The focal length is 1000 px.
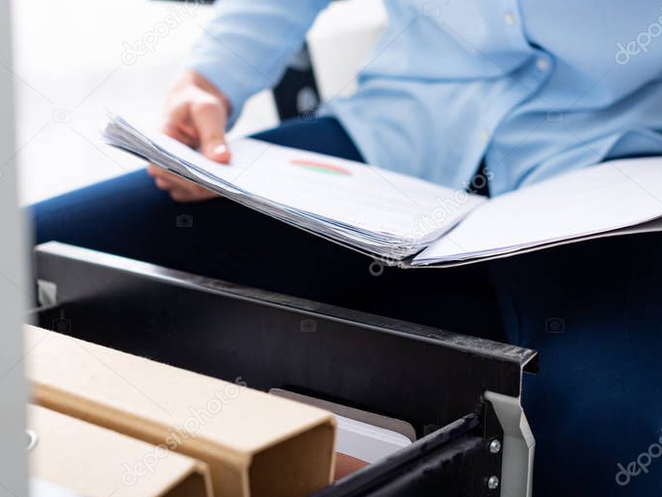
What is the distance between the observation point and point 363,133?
1.08 meters

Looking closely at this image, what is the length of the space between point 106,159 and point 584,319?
2490mm

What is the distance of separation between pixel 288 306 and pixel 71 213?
32 centimetres

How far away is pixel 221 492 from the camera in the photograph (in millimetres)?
509

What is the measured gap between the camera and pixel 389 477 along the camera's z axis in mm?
548

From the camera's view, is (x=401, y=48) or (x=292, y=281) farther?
(x=401, y=48)

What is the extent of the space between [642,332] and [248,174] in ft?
1.09

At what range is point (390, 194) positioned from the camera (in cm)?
83

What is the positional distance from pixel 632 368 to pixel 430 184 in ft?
0.92

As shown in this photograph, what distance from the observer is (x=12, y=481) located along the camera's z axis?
0.38m

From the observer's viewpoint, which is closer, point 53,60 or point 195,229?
point 195,229

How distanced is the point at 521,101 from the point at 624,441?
16.4 inches

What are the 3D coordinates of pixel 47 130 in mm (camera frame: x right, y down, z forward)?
(-957, -397, 3442)

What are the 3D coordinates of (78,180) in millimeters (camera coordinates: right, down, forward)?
(-722, -194, 2909)

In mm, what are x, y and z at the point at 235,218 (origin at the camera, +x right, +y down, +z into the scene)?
(-90, -28, 948)

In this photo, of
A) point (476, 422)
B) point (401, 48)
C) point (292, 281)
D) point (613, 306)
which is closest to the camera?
point (476, 422)

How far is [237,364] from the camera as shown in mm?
742

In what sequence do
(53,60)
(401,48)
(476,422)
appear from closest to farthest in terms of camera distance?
1. (476,422)
2. (401,48)
3. (53,60)

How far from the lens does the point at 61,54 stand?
3.46m

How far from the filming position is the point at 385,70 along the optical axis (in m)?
1.12

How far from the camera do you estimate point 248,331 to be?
0.73 metres

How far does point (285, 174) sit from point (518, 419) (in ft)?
1.04

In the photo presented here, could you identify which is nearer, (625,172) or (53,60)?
(625,172)
